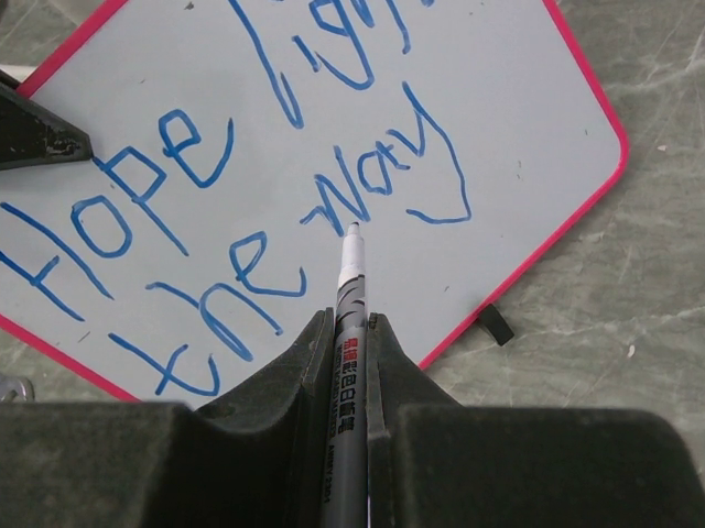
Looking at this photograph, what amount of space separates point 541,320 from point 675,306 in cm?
8.8

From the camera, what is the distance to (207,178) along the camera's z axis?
0.869 feet

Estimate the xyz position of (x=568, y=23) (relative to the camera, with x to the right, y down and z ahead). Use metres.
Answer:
(0.183, -0.204, 0.394)

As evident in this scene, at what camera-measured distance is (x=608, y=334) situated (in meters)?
0.323

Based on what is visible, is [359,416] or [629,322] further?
[629,322]

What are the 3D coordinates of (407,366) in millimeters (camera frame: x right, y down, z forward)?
(11, 21, 95)

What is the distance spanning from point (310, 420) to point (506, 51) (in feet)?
0.865

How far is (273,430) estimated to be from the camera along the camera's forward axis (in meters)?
0.061

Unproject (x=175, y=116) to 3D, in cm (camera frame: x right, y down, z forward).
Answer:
(-9.1, -7.6, 24.9)

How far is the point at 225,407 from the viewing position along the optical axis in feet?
0.245

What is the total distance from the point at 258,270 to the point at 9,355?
36.5cm

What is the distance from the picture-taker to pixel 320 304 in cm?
30.3

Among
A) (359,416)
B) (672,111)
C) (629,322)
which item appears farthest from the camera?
(672,111)

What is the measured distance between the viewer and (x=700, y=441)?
0.291m

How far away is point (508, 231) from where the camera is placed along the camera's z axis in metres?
0.323

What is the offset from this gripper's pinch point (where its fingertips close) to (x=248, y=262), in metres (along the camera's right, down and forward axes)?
(-0.062, -0.019, 0.136)

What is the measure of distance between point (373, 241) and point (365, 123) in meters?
0.072

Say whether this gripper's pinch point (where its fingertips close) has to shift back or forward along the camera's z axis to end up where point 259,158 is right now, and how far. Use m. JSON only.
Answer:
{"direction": "forward", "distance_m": 0.118}

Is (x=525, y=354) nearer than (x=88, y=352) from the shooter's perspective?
No

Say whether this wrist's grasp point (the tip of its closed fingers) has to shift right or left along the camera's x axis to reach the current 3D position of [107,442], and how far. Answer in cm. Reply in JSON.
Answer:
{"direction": "left", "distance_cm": 1.7}

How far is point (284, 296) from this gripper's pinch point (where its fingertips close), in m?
0.153

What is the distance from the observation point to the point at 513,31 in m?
0.274

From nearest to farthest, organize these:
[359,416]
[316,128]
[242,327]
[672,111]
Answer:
[359,416], [316,128], [242,327], [672,111]

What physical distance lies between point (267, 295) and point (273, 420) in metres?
0.234

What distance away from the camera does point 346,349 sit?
125 millimetres

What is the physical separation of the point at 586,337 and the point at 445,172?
6.08 inches
